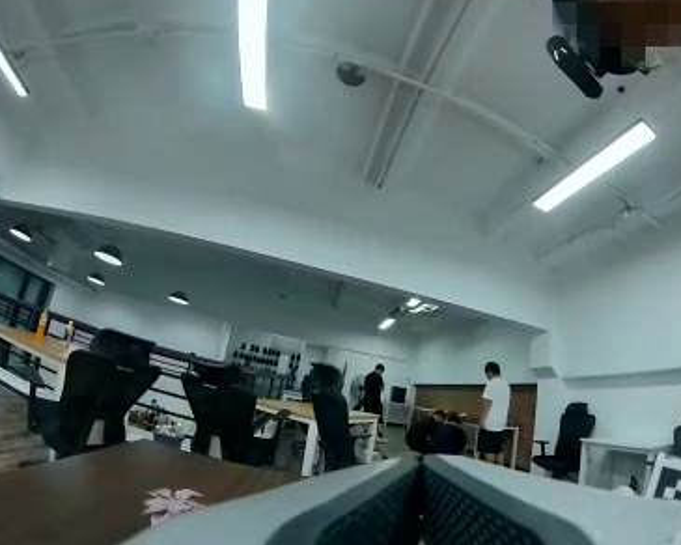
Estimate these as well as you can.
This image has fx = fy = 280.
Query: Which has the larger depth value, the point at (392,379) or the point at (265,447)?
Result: point at (392,379)
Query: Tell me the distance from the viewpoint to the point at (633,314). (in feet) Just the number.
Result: 6.3
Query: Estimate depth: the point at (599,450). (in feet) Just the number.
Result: 6.2
